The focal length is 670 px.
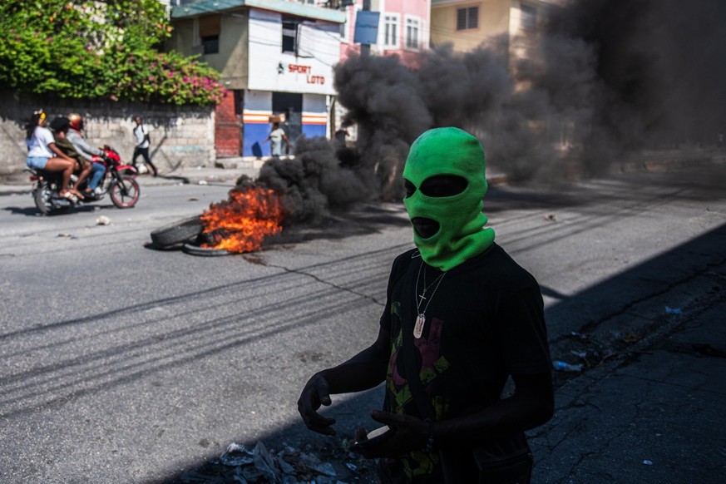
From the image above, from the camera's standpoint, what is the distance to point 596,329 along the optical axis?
19.5ft

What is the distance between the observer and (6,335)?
508 cm

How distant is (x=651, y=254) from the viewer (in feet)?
30.0

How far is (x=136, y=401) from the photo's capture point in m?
4.08

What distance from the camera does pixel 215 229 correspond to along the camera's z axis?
27.6 ft

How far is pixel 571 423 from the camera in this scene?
13.2 ft

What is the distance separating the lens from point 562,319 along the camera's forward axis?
6180 mm

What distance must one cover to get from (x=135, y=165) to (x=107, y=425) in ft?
56.4

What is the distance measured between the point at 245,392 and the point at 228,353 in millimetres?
686

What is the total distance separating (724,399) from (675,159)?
2588 centimetres

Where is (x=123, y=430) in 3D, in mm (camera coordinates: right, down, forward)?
(-1336, 1051, 3730)

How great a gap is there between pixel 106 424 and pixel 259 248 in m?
4.81

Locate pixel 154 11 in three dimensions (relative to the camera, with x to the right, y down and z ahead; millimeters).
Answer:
(-6941, -7674, 22234)

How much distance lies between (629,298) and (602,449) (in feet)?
11.7

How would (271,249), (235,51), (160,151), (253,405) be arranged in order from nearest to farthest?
1. (253,405)
2. (271,249)
3. (160,151)
4. (235,51)

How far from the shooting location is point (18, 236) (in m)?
9.21

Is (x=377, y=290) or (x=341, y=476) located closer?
(x=341, y=476)

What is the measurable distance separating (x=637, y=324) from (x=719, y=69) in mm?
13937

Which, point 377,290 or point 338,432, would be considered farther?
point 377,290

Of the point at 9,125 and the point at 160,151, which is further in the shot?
the point at 160,151

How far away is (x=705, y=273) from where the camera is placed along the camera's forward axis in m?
8.23

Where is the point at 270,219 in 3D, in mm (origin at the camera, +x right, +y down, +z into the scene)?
(-1293, -320, 9367)

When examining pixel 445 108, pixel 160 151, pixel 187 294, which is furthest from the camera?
pixel 160 151
